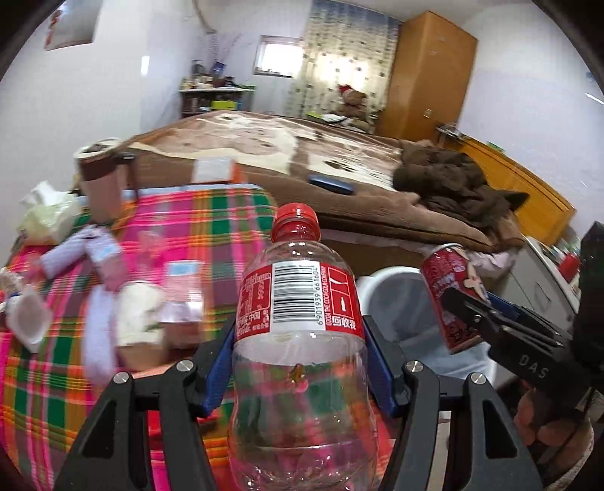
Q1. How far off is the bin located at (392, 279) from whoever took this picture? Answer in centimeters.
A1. Roughly 32.9 centimeters

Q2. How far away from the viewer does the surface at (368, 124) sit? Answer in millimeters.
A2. Roughly 2081 millimeters

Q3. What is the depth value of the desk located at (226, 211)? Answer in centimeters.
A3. Roughly 36.9 centimeters

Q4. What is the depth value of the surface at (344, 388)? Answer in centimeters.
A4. Roughly 7.2 centimeters

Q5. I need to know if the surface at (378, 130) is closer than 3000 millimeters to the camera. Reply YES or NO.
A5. YES

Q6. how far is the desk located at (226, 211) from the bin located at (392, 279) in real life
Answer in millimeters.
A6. Roughly 286 millimeters

